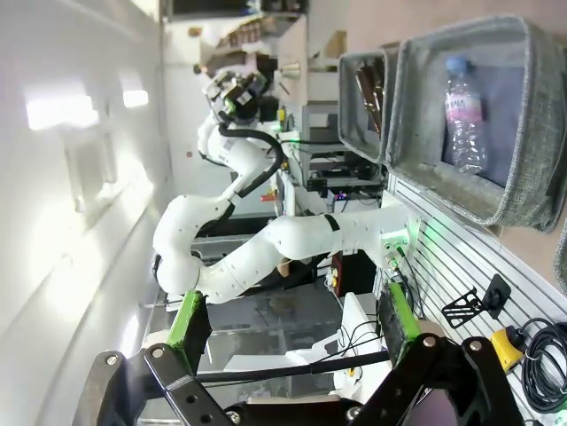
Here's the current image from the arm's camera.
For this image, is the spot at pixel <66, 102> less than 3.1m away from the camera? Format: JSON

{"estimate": true}

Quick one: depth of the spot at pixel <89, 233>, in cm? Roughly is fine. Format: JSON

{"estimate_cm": 226}

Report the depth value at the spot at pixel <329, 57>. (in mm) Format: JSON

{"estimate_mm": 2118}

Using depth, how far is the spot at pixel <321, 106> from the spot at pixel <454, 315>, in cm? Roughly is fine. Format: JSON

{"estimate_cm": 197}

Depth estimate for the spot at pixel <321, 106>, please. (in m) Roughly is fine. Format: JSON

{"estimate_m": 2.24}

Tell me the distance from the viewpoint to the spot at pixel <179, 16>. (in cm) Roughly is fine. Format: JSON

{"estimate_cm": 429}

